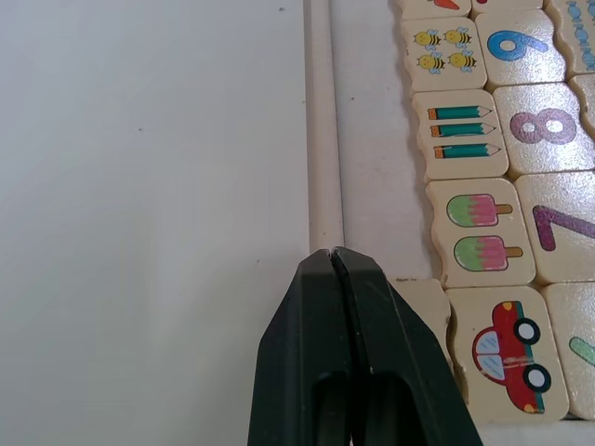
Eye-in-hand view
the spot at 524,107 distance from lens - 0.126 m
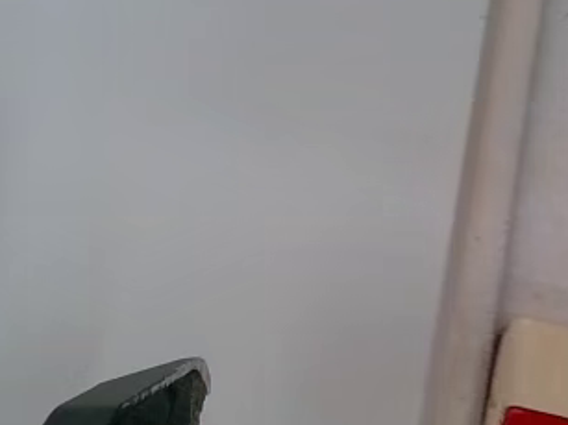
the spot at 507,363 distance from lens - 0.134 m
